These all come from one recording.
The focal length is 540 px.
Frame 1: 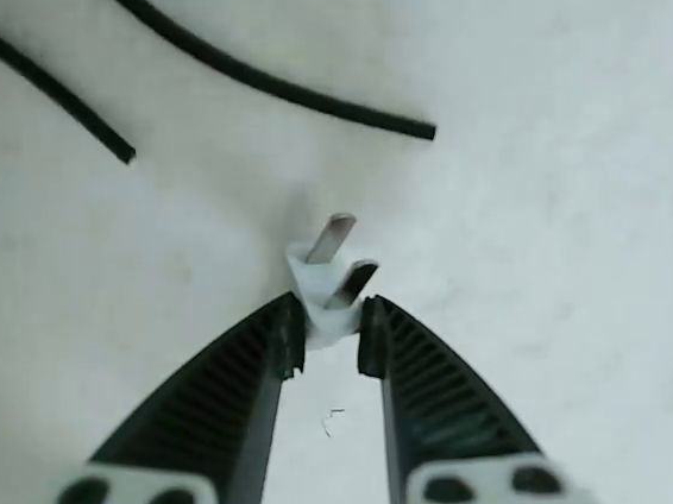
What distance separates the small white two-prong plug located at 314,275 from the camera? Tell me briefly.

0.132 m from the camera.

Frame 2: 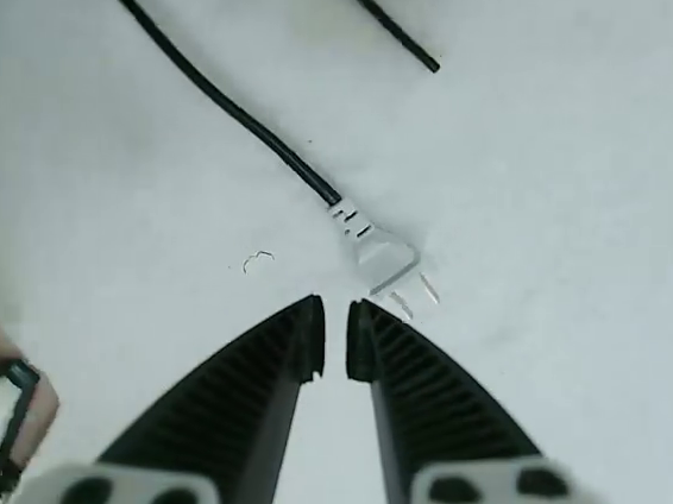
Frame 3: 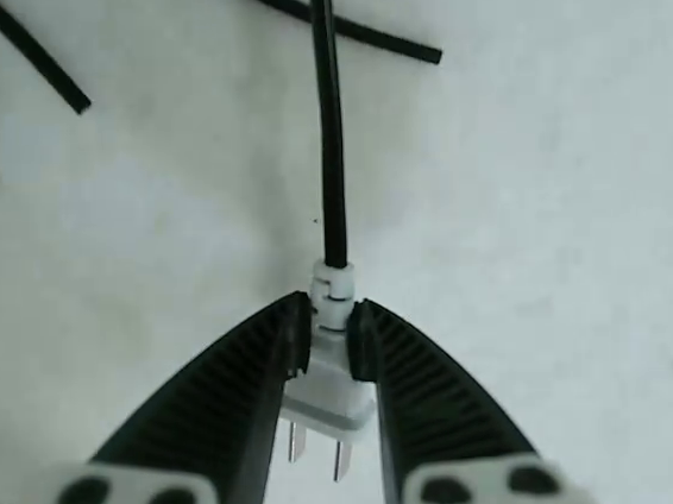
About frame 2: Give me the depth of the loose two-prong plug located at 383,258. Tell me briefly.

The loose two-prong plug located at 383,258 sits about 0.206 m away.

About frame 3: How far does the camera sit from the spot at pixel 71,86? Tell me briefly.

Roughly 0.118 m.

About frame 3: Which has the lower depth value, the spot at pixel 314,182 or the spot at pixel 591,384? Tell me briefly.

The spot at pixel 314,182 is nearer.

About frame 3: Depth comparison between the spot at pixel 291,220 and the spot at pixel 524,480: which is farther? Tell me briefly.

It's the spot at pixel 291,220.

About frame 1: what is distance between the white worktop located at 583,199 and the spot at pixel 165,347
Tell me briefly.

They're about 0.117 m apart.

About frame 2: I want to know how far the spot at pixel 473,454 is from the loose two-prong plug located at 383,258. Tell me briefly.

About 0.125 m apart.

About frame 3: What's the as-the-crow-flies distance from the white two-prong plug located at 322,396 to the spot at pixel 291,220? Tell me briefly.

About 0.044 m apart.

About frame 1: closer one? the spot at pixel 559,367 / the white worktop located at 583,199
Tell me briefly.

Pretty sure it's the white worktop located at 583,199.

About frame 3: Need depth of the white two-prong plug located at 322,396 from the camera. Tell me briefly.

Looks like 0.135 m.

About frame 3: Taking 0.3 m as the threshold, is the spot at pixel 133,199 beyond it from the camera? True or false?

False.

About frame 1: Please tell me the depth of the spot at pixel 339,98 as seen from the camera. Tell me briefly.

Close to 0.114 m.

